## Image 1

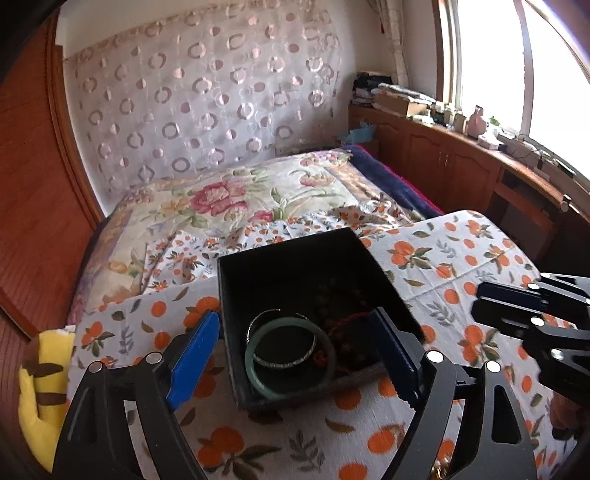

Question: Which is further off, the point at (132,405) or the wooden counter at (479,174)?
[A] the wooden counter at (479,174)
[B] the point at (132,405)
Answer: A

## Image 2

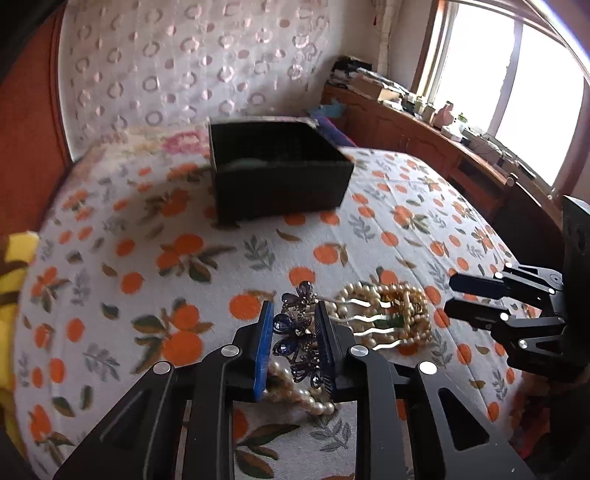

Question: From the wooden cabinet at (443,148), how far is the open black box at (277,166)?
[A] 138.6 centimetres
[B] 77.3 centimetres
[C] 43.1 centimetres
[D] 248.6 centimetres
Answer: A

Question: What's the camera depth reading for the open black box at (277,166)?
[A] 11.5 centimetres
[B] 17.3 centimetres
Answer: B

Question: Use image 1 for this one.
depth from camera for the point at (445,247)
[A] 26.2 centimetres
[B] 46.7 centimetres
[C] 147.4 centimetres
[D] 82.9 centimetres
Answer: A

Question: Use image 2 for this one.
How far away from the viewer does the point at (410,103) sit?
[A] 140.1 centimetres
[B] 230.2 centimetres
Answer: A

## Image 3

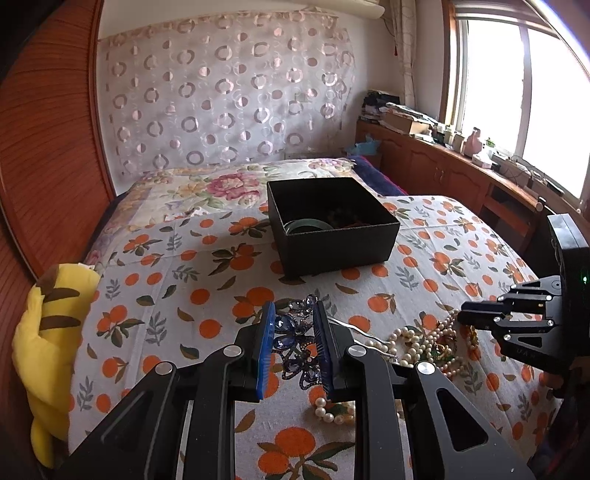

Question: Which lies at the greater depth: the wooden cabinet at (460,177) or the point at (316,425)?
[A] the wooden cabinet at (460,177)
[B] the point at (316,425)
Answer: A

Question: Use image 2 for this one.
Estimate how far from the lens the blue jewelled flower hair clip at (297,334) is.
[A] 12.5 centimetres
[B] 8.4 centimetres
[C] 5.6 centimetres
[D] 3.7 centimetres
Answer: A

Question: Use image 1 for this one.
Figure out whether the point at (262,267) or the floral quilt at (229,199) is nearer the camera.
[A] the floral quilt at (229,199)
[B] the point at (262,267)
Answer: B

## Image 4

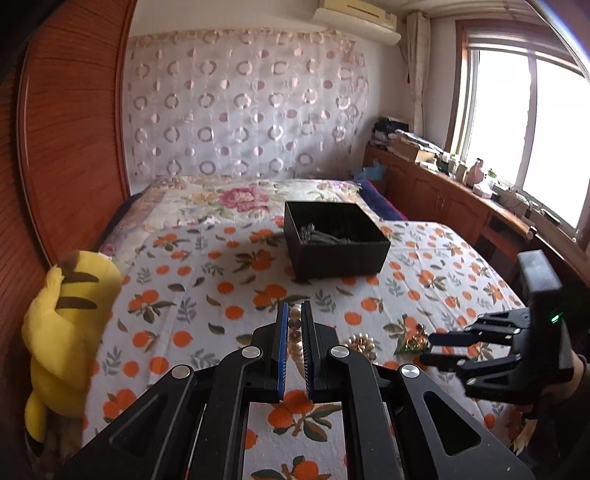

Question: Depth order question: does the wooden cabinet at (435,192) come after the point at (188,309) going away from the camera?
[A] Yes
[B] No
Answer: A

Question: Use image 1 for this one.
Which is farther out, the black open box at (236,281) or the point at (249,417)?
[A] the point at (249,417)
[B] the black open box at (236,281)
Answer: B

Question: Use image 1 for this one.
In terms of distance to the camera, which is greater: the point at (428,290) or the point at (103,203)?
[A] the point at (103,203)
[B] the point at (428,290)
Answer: A

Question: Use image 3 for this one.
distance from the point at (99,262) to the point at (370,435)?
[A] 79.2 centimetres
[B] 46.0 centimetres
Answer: A

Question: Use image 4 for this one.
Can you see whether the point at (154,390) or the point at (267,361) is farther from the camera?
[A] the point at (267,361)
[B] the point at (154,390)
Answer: A

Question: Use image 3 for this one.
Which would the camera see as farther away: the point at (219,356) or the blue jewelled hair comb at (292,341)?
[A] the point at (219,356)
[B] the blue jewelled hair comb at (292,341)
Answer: B

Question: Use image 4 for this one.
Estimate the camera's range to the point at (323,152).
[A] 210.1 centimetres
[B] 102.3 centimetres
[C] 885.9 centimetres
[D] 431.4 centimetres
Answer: A

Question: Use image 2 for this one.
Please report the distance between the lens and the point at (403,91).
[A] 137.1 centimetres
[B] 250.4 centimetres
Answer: A

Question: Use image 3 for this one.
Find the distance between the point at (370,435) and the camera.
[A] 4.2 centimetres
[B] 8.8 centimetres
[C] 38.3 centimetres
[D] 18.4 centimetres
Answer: A

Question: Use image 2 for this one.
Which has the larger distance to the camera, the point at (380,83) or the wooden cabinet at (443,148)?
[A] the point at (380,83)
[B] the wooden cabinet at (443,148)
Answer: A

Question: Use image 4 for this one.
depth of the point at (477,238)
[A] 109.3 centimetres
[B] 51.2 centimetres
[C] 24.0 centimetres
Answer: A

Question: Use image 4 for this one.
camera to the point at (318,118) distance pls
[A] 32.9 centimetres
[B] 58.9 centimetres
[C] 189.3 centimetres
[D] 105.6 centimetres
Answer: C

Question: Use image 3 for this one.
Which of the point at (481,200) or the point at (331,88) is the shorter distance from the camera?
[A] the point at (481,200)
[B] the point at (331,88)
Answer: A

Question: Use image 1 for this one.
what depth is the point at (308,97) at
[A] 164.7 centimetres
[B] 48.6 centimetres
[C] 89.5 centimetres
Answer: A

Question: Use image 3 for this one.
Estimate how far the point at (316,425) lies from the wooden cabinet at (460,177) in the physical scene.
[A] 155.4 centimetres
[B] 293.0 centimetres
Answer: A

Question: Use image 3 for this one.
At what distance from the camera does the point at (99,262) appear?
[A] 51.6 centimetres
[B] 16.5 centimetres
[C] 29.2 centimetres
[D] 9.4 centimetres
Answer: A

